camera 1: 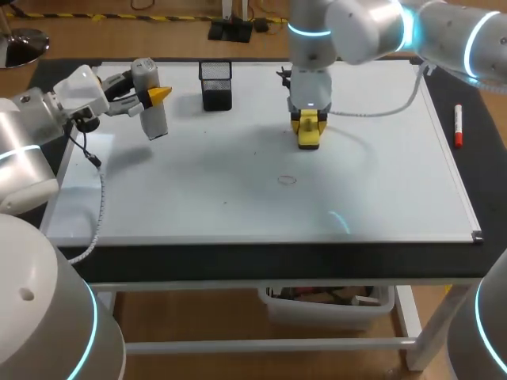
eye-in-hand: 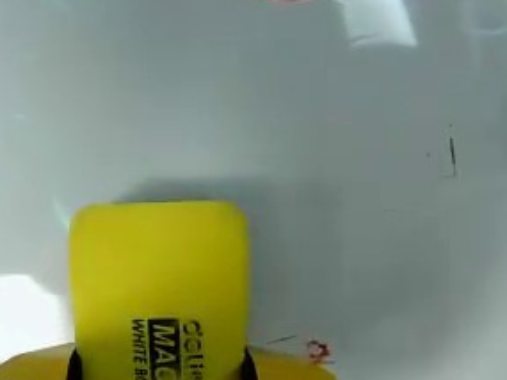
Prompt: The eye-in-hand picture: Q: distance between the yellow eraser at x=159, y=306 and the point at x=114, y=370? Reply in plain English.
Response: The actual distance between the yellow eraser at x=159, y=306 and the point at x=114, y=370 is close to 0.8 inches.

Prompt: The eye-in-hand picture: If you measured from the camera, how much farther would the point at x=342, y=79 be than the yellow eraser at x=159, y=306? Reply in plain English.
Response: The distance from the camera to the point at x=342, y=79 exceeds that to the yellow eraser at x=159, y=306 by 2.1 inches.

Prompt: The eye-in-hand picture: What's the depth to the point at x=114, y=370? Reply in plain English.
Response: The camera sees the point at x=114, y=370 at a depth of 3.3 inches.

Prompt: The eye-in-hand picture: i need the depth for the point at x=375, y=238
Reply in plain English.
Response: Relative to the camera, the point at x=375, y=238 sits at a depth of 5.4 inches.

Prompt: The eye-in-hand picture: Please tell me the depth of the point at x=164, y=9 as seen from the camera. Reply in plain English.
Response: Looking through the camera, the point at x=164, y=9 is about 5.2 inches away.

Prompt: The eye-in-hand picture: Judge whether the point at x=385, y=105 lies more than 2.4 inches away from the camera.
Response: yes

